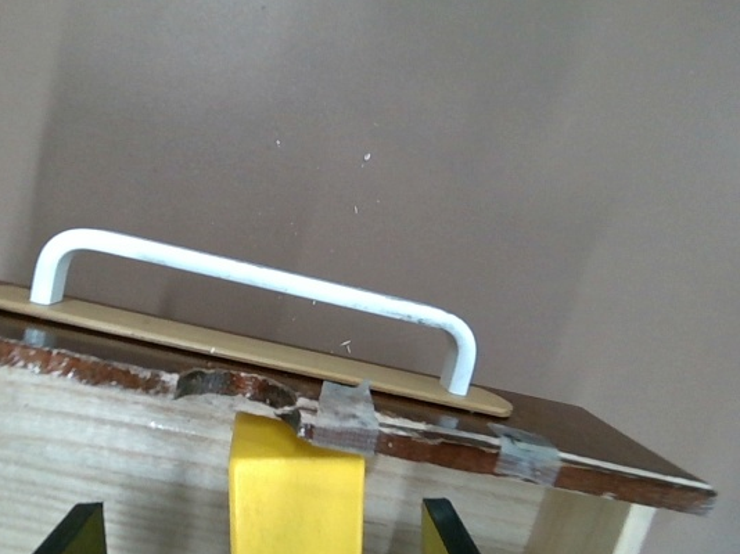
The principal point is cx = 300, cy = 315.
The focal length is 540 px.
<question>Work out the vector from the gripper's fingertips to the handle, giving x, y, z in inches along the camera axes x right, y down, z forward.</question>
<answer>-3.0, -3.0, 1.0</answer>
